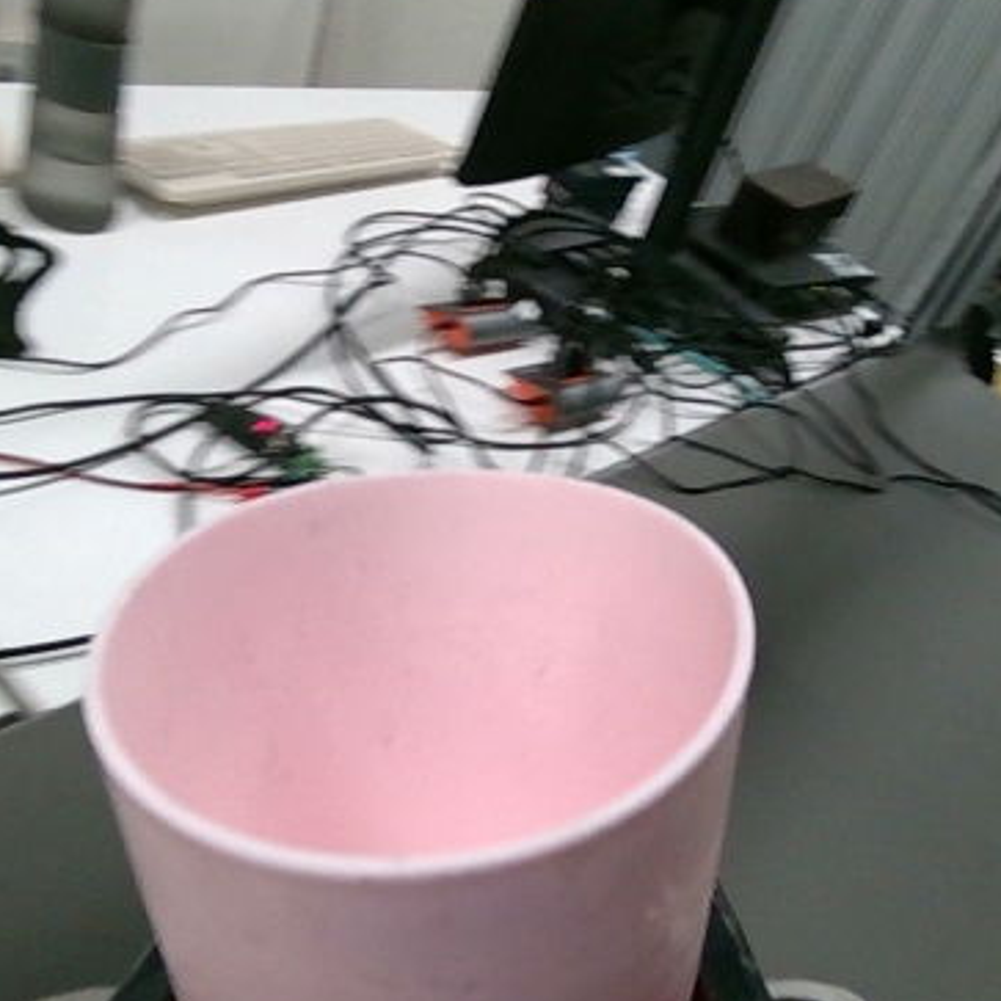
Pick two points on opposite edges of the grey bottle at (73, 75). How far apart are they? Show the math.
True span ≈ 6.1 cm
Edge pixels: (35, 72), (120, 80)
Span in pixels = √((120 - 35)² + (80 - 72)²) = 85 px
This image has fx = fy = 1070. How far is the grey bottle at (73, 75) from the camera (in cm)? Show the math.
Distance from the camera = focal length · true span / span in pixels = 1070 · 6.1 / 85 = 76.8 cm
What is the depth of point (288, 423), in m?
0.762
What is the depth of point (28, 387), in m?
0.700
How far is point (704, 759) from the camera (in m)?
0.093
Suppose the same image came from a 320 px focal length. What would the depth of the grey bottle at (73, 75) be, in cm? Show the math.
Distance from the camera = focal length · true span / span in pixels = 320 · 6.1 / 85 = 23.0 cm
